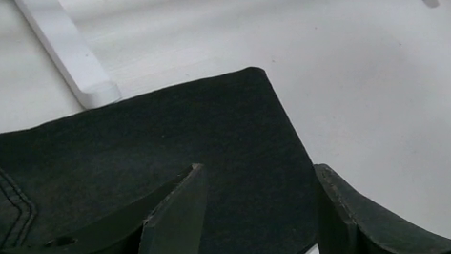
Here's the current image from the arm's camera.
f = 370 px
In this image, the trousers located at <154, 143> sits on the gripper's left.
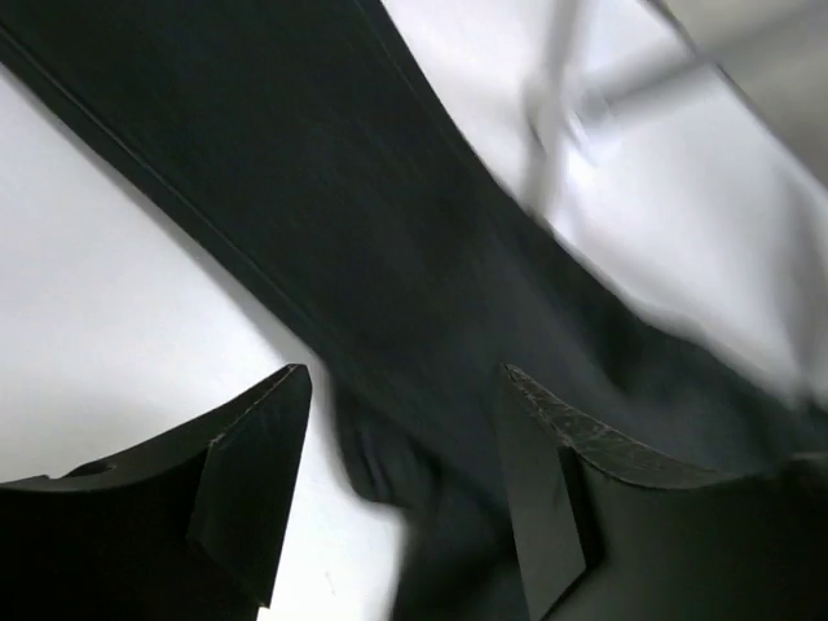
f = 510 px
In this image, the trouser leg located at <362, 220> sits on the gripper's left.
